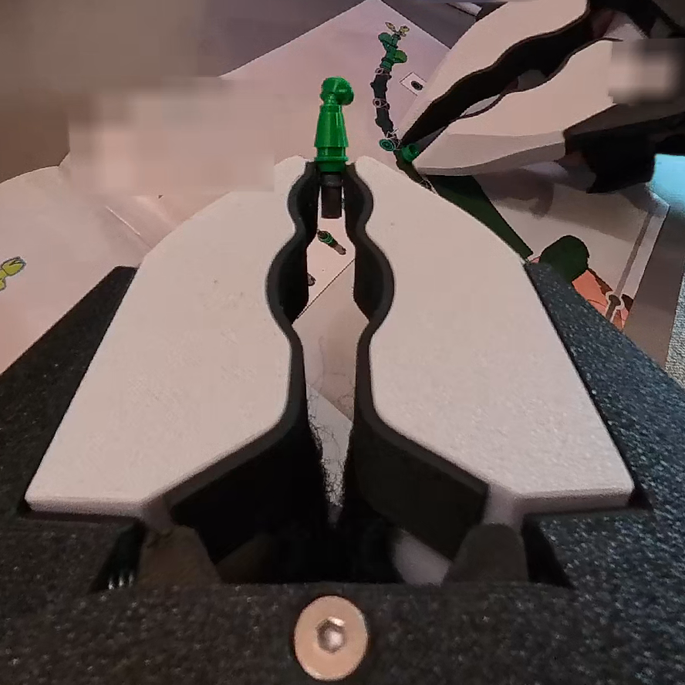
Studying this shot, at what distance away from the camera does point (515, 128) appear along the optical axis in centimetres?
20.9

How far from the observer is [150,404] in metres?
0.08

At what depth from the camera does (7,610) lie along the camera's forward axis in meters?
0.06

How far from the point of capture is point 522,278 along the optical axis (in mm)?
93

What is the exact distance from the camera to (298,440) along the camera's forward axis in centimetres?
8.1

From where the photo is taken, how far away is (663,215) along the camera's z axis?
27.9 cm

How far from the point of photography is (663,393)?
0.08 m
